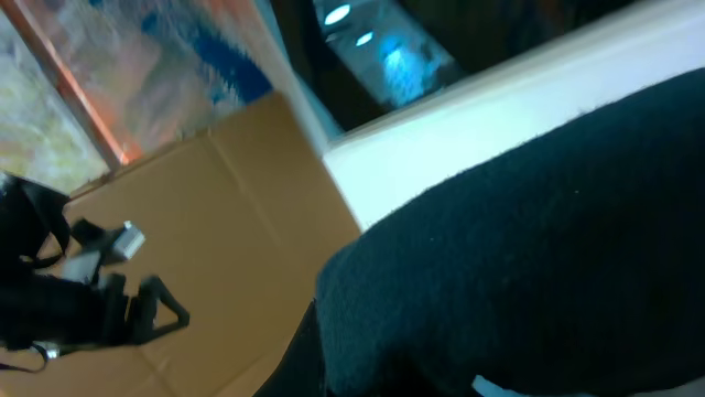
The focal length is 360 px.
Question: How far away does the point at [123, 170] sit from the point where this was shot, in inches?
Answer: 31.3 in

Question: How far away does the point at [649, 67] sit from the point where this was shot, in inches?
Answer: 12.7 in

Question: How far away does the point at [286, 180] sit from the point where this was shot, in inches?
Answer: 37.4 in

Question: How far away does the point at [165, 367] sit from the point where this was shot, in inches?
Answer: 31.8 in

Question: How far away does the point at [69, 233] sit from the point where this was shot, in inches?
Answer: 14.2 in

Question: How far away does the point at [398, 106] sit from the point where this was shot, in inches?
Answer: 28.1 in

